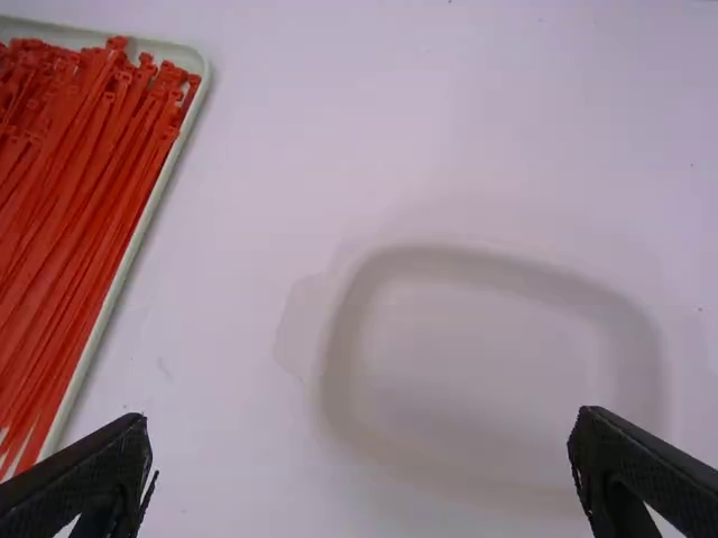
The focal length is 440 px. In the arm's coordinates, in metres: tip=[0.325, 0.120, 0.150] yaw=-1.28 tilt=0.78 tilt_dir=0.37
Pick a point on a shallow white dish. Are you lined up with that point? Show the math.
Shallow white dish: at (482, 348)
Where the gripper would land if it went straight down: (387, 428)
Offset right in the picture: about 0.061 m
Offset up in the picture: about 0.047 m
Picture right, in the arm's axes = (cos(yaw), sin(yaw)) = (cos(-1.28), sin(-1.28)) = (0.287, -0.958)
Picture up, in the arm's axes = (-sin(yaw), cos(yaw)) = (0.958, 0.287)
Move = offset right * picture right + offset up * picture up = 0.061 * (0.287, -0.958) + 0.047 * (0.958, 0.287) = (0.063, -0.045) m
Goal = tip + move = (0.325, 0.120) + (0.063, -0.045) = (0.388, 0.075) m
Length of the move = sqrt(0.063^2 + (-0.045)^2) = 0.077 m
Lined up (within 0.02 m)? 0.077 >= 0.02, so no
